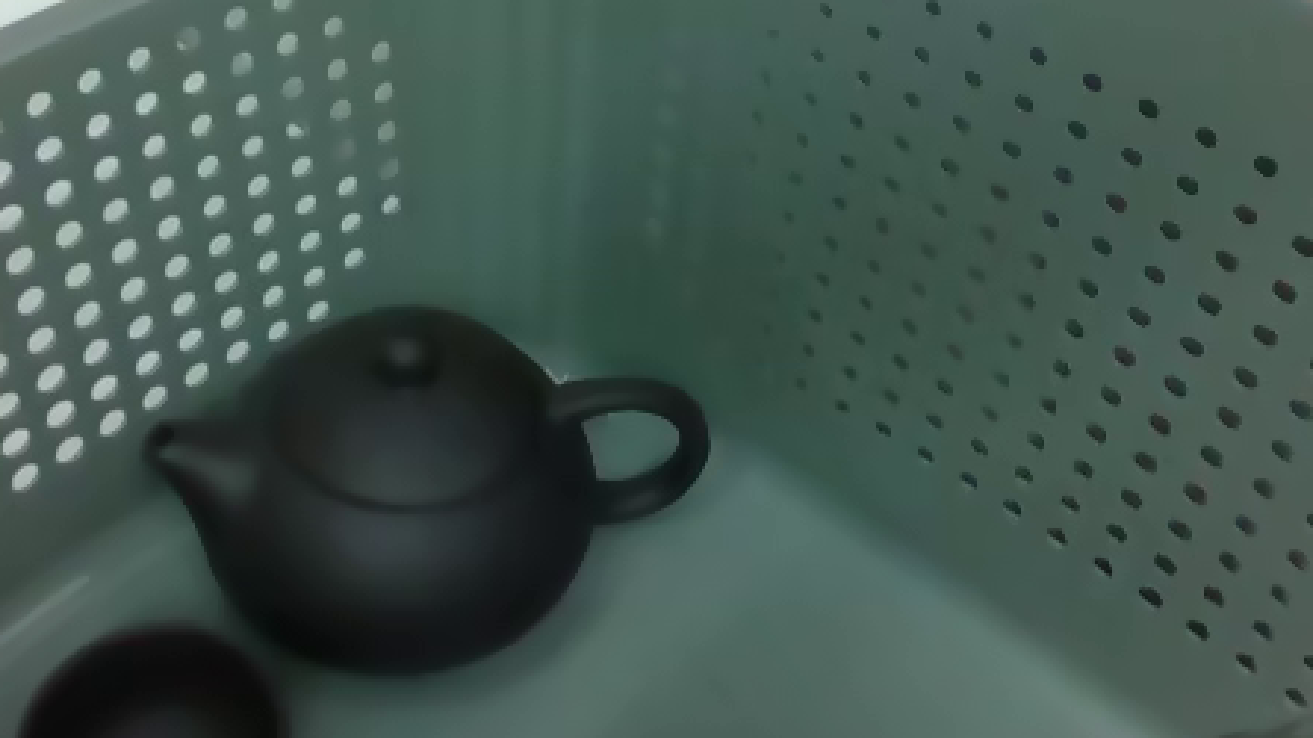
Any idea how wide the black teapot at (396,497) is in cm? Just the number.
8.1

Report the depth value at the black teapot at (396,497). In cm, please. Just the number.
33.3

